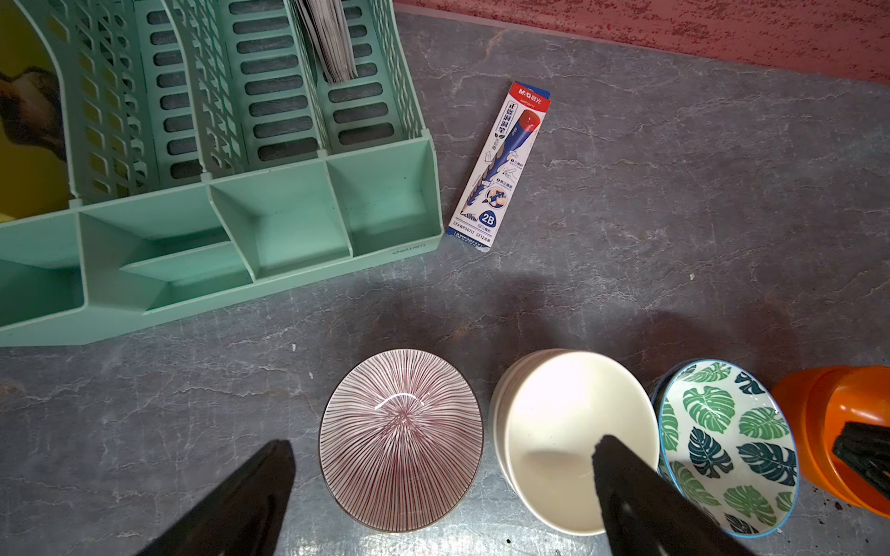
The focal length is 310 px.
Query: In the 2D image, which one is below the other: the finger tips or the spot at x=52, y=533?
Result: the spot at x=52, y=533
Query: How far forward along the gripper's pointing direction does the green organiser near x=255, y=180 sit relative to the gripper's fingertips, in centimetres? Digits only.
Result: 16.9
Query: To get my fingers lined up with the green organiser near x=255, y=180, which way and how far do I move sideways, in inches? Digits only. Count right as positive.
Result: -5.3
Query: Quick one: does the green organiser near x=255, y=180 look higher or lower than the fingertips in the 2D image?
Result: higher
